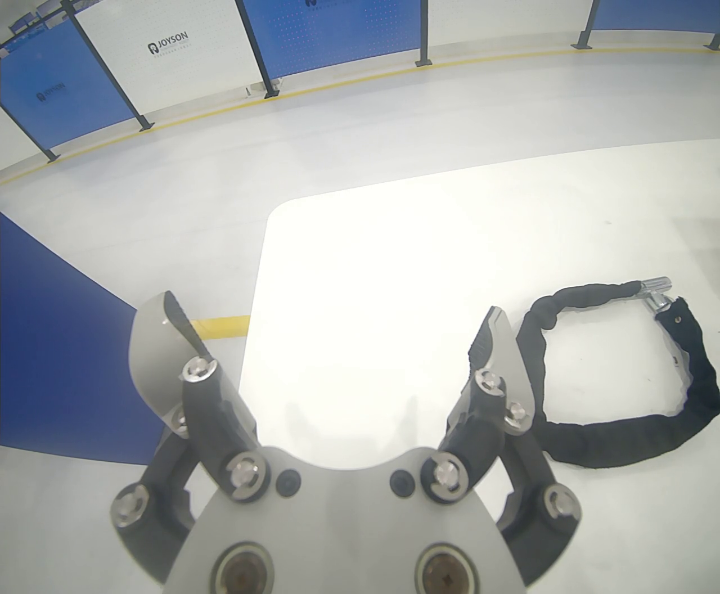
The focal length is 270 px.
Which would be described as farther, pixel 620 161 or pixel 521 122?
pixel 521 122

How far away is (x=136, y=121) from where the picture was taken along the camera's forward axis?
2.827m

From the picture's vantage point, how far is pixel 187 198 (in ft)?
6.117

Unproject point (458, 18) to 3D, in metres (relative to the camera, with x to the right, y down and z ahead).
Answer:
(0.970, -2.511, 2.219)

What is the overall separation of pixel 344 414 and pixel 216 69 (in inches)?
136.27

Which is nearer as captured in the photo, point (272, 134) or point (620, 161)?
point (620, 161)

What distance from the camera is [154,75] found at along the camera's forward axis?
8.062 ft

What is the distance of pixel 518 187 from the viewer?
437 millimetres

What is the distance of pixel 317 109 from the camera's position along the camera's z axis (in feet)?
7.525

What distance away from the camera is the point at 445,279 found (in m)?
0.364

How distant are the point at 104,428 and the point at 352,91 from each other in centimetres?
289.6

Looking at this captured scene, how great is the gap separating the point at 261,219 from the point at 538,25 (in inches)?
123.04

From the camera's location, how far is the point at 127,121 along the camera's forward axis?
110.97 inches

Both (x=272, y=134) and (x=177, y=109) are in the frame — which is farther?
(x=177, y=109)

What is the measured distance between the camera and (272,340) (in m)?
0.360

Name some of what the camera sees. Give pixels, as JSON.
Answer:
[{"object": "chain", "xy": [614, 432]}]

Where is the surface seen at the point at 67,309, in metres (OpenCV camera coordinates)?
(-0.676, 0.025, 0.603)

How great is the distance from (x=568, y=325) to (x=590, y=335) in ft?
0.076
